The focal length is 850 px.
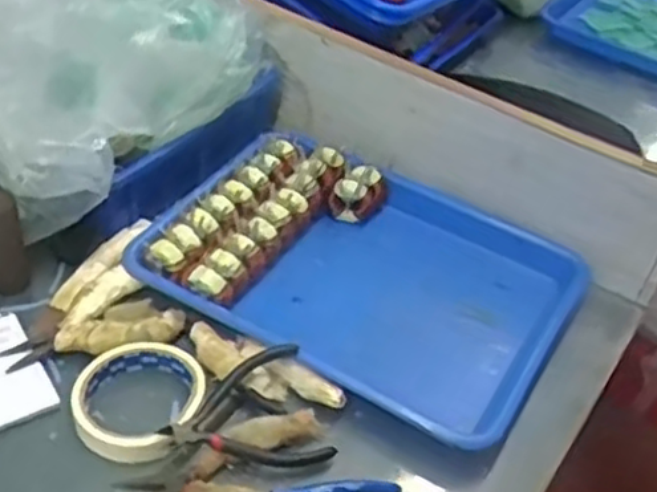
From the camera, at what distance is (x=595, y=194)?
0.724m

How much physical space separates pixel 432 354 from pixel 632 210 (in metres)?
0.200

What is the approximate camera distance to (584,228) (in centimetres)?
75.9

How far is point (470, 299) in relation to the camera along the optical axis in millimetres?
746

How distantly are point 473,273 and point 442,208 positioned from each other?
6.6 cm

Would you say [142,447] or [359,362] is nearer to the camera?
[142,447]

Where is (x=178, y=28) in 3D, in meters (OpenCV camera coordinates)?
(-0.135, -0.196, 0.762)

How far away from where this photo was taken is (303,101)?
84.8 centimetres

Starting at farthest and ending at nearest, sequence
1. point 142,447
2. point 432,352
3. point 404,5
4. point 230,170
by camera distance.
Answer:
1. point 404,5
2. point 230,170
3. point 432,352
4. point 142,447

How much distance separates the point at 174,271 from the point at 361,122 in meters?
0.257

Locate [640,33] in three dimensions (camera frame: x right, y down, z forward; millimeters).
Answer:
(397, -270, 1104)

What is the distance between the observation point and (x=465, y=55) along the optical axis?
1.036 meters

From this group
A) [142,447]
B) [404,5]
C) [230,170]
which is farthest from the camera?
[404,5]

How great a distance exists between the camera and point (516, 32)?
1080mm

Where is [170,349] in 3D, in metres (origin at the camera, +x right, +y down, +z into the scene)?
(-0.118, 0.077, 0.625)

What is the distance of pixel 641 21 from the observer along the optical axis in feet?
3.764

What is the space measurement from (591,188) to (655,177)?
0.062 meters

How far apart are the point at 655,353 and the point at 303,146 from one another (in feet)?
1.859

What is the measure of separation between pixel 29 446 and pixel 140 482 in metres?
0.083

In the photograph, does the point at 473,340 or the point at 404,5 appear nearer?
the point at 473,340

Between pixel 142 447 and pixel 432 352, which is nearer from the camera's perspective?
pixel 142 447

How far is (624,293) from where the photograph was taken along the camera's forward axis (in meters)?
0.758

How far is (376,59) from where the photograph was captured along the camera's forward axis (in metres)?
0.782
